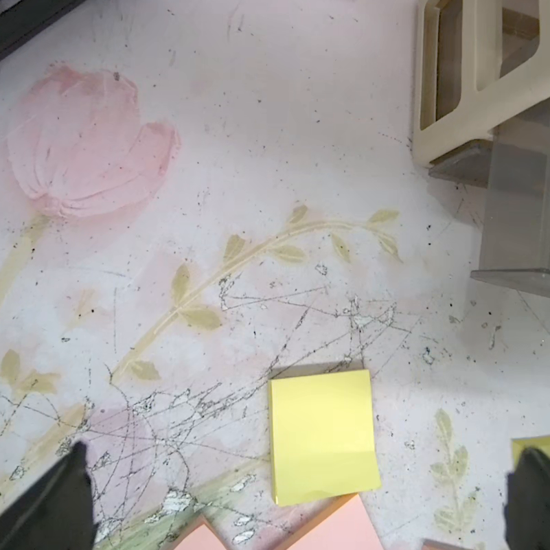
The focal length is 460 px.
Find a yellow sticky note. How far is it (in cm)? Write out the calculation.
Pixel: (322, 418)
Opposite edges: (271, 443), (373, 432)
Size in the image = sqrt((373 - 271)**2 + (443 - 432)**2) = 103 px
True size ~ 7.5 cm
Depth = focal length * true size / size in the image = 460 * 7.5 / 103 = 33.5 cm
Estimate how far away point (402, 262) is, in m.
0.39
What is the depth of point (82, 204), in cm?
32.1
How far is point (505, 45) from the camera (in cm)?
32.9
